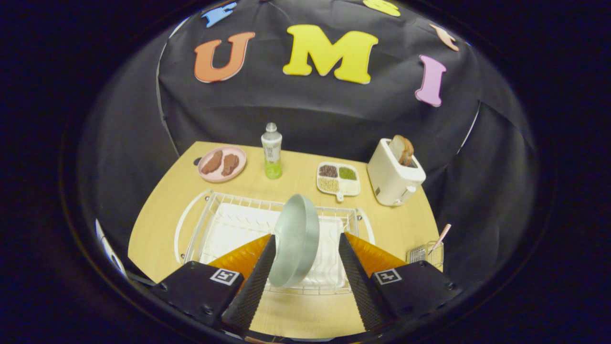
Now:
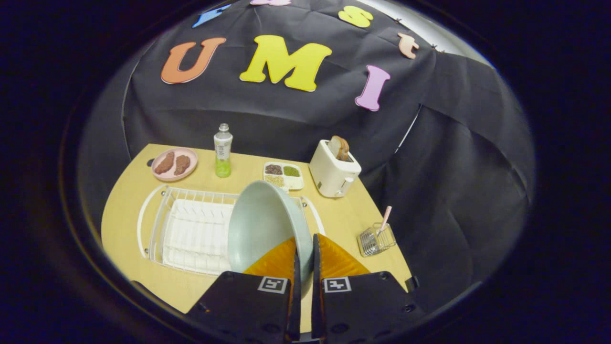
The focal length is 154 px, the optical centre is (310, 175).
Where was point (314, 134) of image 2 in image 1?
[374, 131]
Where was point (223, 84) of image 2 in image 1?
[267, 79]
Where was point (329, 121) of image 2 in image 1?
[389, 116]
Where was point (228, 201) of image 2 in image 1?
[275, 208]
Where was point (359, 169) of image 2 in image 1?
[423, 177]
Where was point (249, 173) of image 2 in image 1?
[302, 174]
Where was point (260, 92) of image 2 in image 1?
[309, 86]
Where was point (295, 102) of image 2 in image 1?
[349, 96]
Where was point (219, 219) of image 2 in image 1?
[264, 227]
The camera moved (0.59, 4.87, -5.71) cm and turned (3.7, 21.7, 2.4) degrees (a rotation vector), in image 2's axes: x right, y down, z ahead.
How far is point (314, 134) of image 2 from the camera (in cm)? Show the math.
In image 1: (374, 131)
Lens distortion: too large to triangulate
Estimated depth ≈ 78.2 cm
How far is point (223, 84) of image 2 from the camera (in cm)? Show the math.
In image 1: (267, 79)
Lens distortion: too large to triangulate
Estimated depth ≈ 48.2 cm
